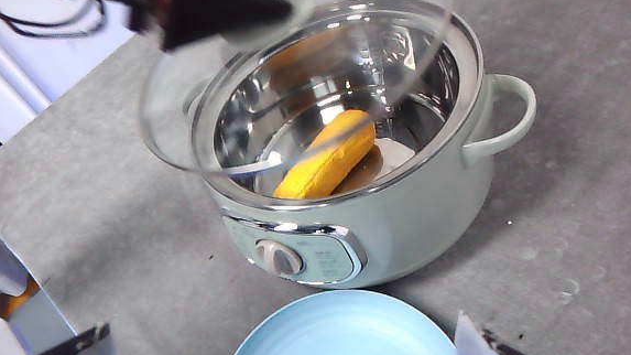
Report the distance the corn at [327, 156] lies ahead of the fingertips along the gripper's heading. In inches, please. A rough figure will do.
12 in
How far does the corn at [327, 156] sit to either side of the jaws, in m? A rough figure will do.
right 0.03 m
